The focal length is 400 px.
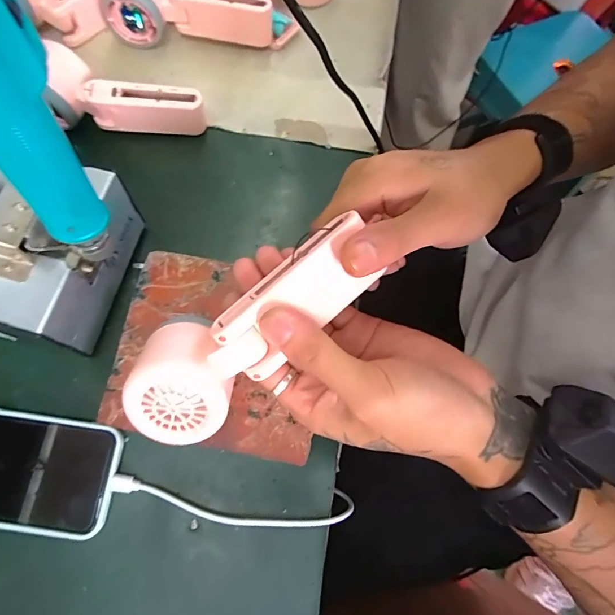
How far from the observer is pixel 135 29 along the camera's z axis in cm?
37.8

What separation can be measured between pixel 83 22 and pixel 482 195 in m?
0.426

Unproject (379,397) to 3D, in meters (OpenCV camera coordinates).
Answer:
(0.034, 0.043, 0.199)

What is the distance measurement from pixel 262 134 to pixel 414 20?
0.375 meters

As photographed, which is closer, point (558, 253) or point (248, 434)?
point (248, 434)

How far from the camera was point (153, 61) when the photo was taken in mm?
391

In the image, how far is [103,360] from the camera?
0.306 meters

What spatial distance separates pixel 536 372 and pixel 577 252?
90 millimetres

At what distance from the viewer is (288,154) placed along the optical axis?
1.233ft

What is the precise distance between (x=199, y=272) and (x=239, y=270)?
7.9cm

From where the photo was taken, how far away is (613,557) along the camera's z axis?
0.225 meters

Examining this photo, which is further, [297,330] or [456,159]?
[456,159]

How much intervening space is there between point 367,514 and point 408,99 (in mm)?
679

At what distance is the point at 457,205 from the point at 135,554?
30.2cm

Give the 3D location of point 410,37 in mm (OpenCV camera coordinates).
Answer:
(153, -409, 603)

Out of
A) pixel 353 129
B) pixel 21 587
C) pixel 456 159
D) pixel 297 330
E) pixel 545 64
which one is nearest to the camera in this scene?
pixel 297 330

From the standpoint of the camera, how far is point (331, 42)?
421 millimetres

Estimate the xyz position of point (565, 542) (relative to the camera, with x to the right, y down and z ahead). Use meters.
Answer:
(0.134, 0.124, 0.228)

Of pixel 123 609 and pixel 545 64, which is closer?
pixel 123 609

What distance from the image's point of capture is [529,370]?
0.304 meters

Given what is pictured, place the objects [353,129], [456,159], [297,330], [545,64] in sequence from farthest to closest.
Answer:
[545,64] > [353,129] > [456,159] > [297,330]

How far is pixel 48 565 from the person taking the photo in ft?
0.857

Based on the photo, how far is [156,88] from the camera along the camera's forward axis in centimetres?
33.3
